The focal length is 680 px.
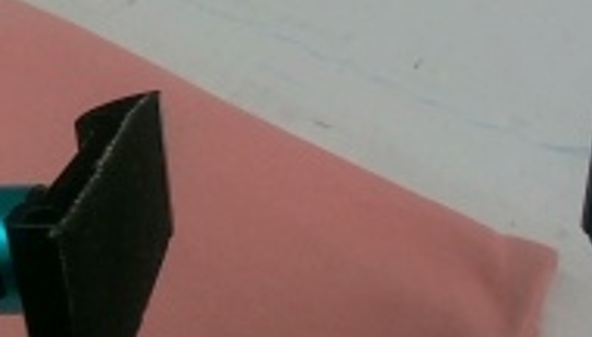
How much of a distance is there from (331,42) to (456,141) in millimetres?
63

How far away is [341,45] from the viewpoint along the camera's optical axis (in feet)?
0.774

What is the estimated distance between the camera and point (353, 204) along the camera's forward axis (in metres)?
0.193

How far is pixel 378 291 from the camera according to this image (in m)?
0.174

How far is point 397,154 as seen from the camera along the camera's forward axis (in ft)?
0.661

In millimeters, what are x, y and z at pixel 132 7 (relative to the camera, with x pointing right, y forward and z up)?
(-66, 272, 65)

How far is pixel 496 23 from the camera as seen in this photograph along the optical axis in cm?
23.0

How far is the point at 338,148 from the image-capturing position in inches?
8.15

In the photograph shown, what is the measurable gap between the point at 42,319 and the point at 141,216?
24 millimetres

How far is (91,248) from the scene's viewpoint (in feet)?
0.253

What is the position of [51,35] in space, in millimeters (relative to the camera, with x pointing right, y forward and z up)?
(-97, 269, 53)

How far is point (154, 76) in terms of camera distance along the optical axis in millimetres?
240

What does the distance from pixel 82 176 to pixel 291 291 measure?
4.16 inches

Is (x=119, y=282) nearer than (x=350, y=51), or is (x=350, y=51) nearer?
(x=119, y=282)

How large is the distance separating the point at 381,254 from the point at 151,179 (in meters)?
0.096

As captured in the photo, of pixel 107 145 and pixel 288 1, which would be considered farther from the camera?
pixel 288 1

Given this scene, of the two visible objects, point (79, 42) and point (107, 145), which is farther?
point (79, 42)

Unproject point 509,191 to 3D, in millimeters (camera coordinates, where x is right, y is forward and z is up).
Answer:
(59, 187, -6)

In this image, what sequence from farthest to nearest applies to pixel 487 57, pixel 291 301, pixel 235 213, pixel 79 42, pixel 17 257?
pixel 79 42
pixel 487 57
pixel 235 213
pixel 291 301
pixel 17 257

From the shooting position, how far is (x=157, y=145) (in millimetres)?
104

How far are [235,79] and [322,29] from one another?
3.7 cm

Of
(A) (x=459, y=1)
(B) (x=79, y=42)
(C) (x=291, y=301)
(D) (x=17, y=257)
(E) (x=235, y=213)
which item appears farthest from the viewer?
(B) (x=79, y=42)

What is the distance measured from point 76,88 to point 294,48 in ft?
0.262
